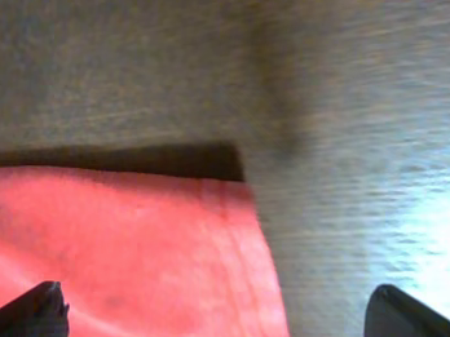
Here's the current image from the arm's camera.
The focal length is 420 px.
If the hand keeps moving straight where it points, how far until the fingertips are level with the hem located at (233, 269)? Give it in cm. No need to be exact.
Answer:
Approximately 4 centimeters.
